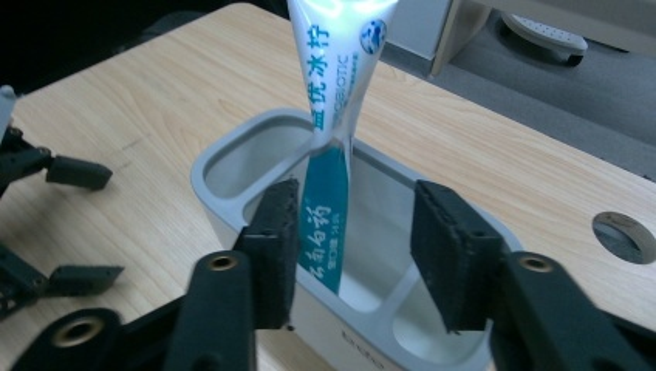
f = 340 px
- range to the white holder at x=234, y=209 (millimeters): 148
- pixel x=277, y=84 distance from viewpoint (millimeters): 385
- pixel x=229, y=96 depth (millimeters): 369
